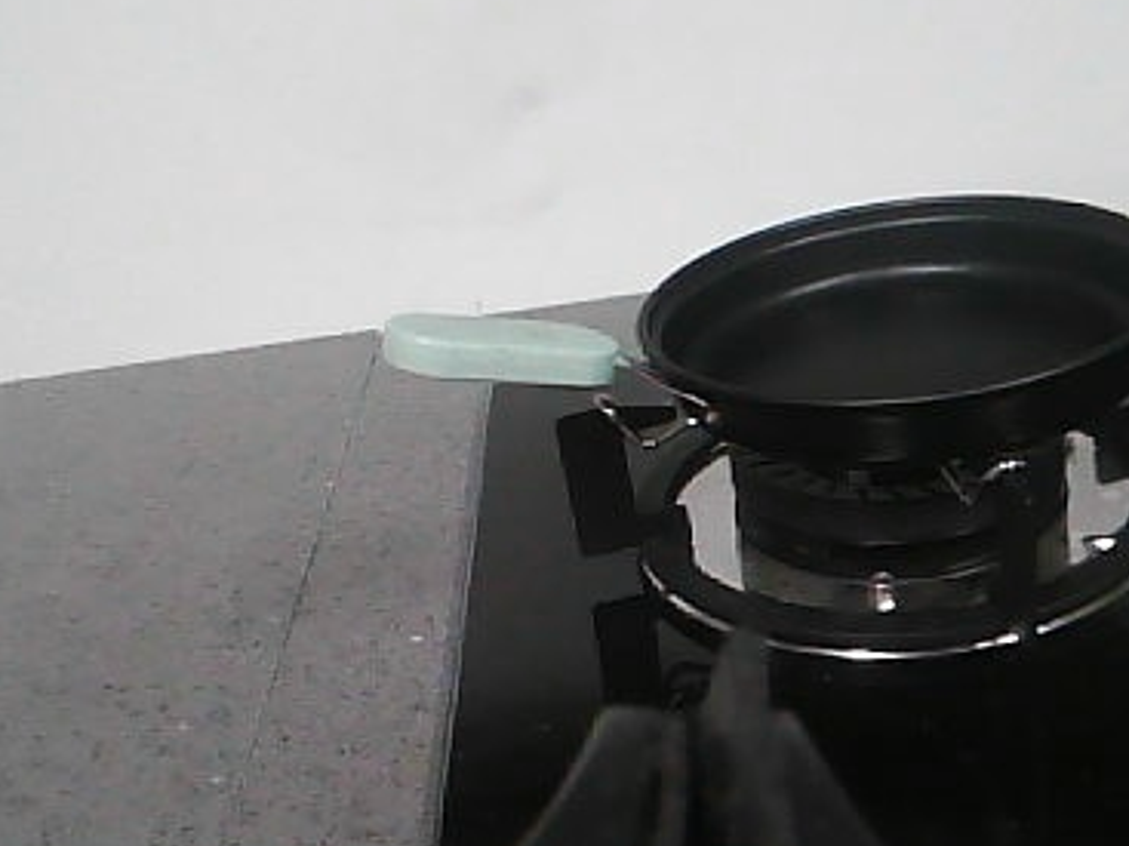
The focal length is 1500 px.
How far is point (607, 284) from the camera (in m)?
0.759
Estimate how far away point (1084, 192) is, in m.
0.761
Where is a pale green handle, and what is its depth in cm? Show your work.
Location: (496, 349)
Endpoints: (382, 341), (619, 357)
Apparent span = sqrt((619 - 382)^2 + (357 - 341)^2) = 238 px
Real span ≈ 6.4 cm
Depth = focal length * real span / apparent span = 1500 * 6.4 / 238 = 40.3 cm
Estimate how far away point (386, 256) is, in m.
0.741
